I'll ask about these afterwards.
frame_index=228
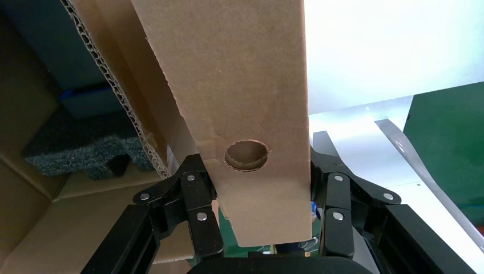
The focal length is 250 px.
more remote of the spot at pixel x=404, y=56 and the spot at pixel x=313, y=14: The spot at pixel x=404, y=56
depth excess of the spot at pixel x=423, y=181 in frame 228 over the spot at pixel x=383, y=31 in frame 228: 308 mm
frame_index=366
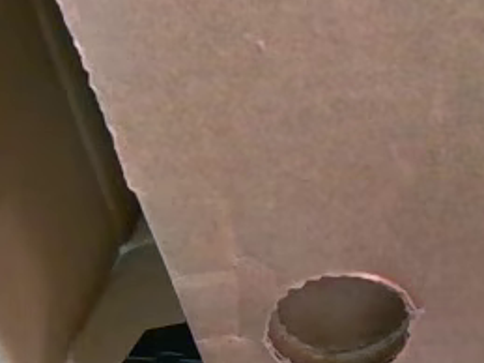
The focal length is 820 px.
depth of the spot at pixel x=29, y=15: 374 mm
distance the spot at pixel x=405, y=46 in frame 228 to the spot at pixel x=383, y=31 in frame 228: 48 mm
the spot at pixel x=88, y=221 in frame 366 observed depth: 406 mm
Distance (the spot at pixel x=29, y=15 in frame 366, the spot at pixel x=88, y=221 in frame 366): 98 mm
